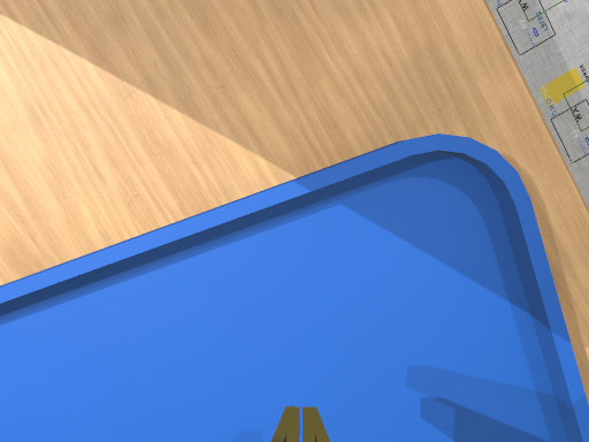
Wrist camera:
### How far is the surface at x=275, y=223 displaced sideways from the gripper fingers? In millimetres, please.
11 mm to the left

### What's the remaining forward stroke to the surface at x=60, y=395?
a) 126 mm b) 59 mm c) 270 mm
b) 59 mm

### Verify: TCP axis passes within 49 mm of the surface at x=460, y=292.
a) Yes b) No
b) No

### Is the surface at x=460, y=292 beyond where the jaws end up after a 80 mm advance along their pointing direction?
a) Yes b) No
b) No

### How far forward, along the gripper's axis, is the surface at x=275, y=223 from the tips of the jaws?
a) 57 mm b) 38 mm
a) 57 mm

